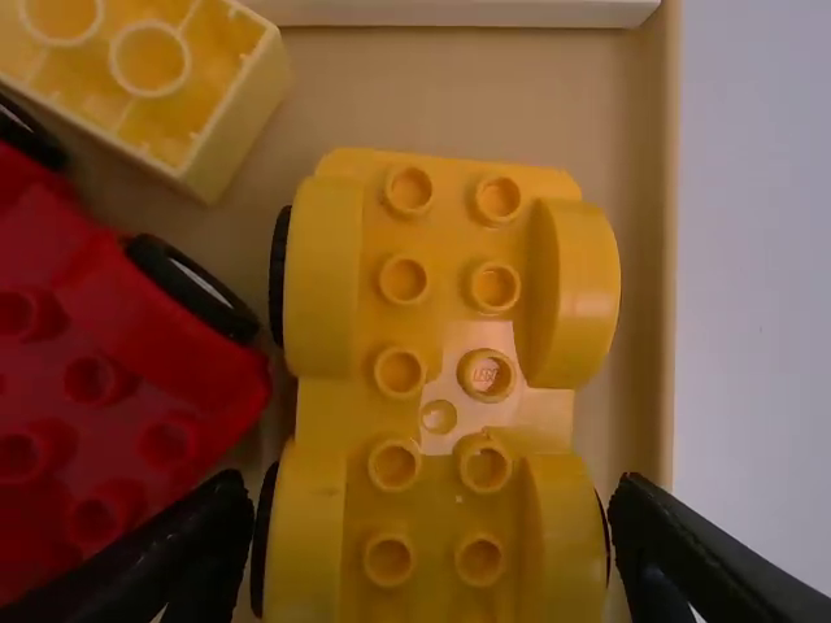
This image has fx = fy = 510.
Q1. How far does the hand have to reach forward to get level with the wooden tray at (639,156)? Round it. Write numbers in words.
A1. Five centimetres.

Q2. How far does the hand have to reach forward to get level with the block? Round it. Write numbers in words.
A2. Three centimetres.

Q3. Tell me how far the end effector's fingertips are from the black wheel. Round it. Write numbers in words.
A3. Six centimetres.

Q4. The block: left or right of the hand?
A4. Left.

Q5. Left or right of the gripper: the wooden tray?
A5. Right.

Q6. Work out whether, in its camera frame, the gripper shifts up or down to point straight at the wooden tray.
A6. Up.

